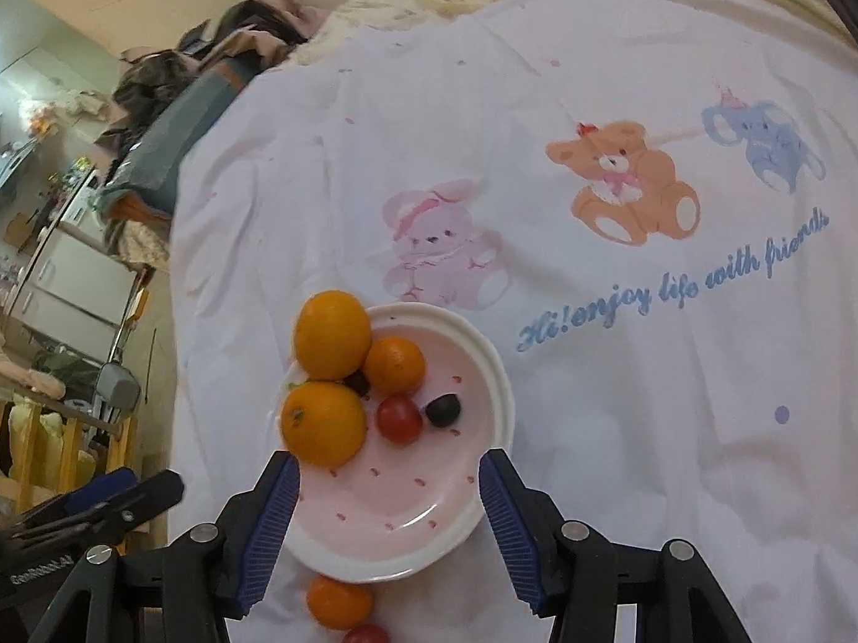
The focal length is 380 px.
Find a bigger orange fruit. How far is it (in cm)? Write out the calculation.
Position in the image: (333, 339)
Opposite edges: (332, 290), (332, 380)
Apparent size = 380 - 290 = 90 px
Actual size ~ 6.2 cm
Depth = focal length * actual size / apparent size = 380 * 6.2 / 90 = 26.2 cm
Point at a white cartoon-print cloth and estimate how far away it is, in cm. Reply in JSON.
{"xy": [653, 193], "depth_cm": 21.1}
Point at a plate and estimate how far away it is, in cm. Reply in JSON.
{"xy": [385, 515], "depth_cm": 24.3}
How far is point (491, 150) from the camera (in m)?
0.304
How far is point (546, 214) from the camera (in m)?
0.253
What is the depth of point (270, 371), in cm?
33.6
